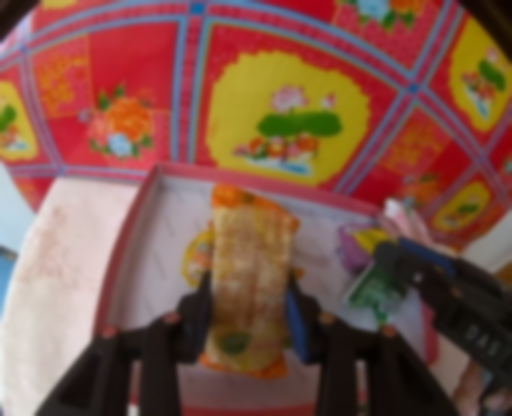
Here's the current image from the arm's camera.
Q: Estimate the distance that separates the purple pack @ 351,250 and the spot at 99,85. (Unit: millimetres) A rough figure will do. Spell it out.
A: two hundred forty-two millimetres
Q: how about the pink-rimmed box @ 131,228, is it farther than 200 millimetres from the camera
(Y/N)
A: N
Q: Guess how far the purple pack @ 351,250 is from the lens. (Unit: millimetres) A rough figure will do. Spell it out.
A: one hundred seventy-six millimetres
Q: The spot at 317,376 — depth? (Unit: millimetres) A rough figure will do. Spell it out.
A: one hundred fifteen millimetres
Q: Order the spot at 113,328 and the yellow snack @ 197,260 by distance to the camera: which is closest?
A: the spot at 113,328
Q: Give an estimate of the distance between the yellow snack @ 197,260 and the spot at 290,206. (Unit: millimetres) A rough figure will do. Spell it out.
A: one hundred five millimetres
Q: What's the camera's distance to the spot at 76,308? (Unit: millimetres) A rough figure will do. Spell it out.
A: ninety-eight millimetres
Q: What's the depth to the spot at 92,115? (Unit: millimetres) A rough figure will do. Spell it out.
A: one hundred sixteen millimetres
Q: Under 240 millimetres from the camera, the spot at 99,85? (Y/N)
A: Y
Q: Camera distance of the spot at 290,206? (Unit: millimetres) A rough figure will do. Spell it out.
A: one hundred ninety-eight millimetres
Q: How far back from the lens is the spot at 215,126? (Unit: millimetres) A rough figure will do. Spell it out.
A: one hundred forty millimetres
